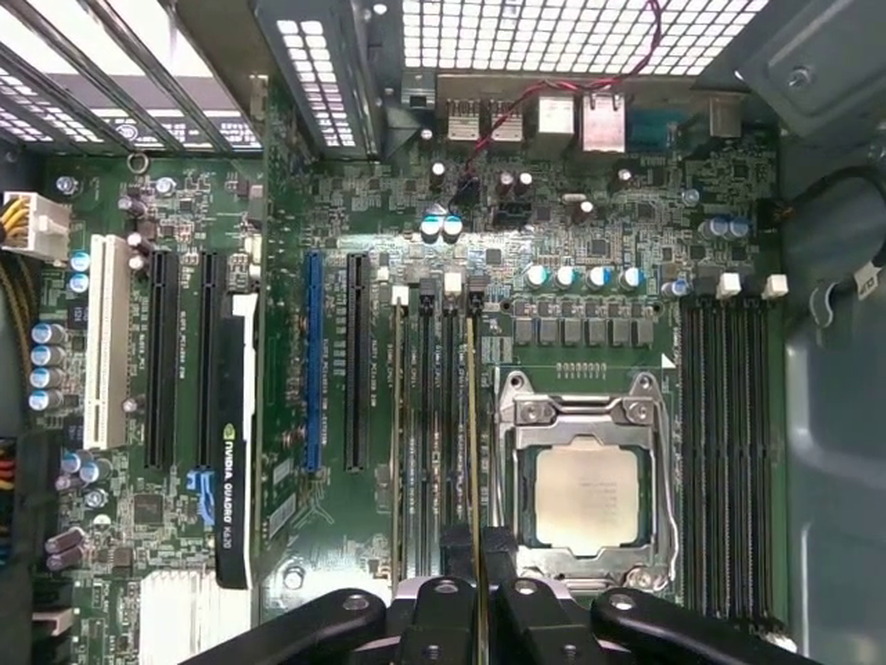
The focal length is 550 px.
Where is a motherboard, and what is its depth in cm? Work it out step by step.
Position in the image: (367, 359)
Endpoints: (53, 390), (780, 355)
Apparent size = √((780 - 53)² + (390 - 355)²) = 728 px
Physical size ≈ 31.1 cm
Distance = focal length · physical size / apparent size = 550 · 31.1 / 728 = 23.5 cm
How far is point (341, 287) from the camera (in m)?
0.235
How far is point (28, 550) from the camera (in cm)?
20.7
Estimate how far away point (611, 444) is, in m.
0.229
